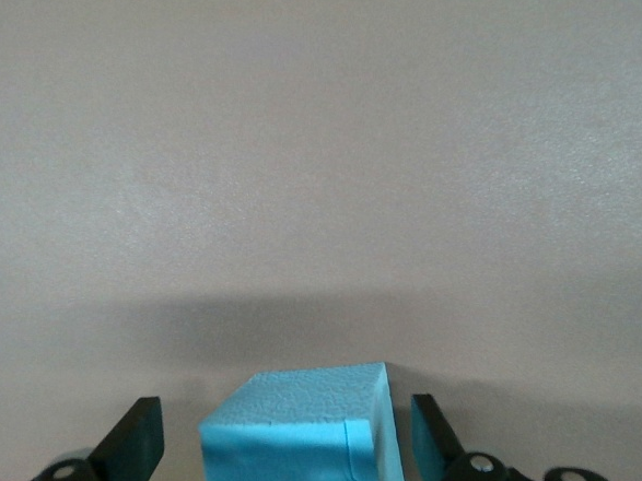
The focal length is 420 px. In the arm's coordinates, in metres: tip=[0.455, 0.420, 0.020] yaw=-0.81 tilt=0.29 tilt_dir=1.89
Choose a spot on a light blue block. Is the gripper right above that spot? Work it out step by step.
Light blue block: pixel (296, 444)
Where the gripper would land: (287, 402)
Offset right in the image ≈ 0.015 m
Offset up in the image ≈ 0.001 m
Image right, in the arm's axes = (cos(yaw), sin(yaw)) = (cos(-0.81), sin(-0.81)) = (0.689, -0.724)
Image up, in the arm's axes = (-sin(yaw), cos(yaw)) = (0.724, 0.689)
Move = offset right × image right + offset up × image up = 0.015 × (0.689, -0.724) + 0.001 × (0.724, 0.689) = (0.011, -0.010) m
Goal = tip + move = (0.455, 0.420) + (0.011, -0.010) = (0.466, 0.410) m
Length of the move = √(0.011² + (-0.010)²) = 0.015 m
Lined up (within 0.02 m)? 0.015 < 0.02, so yes
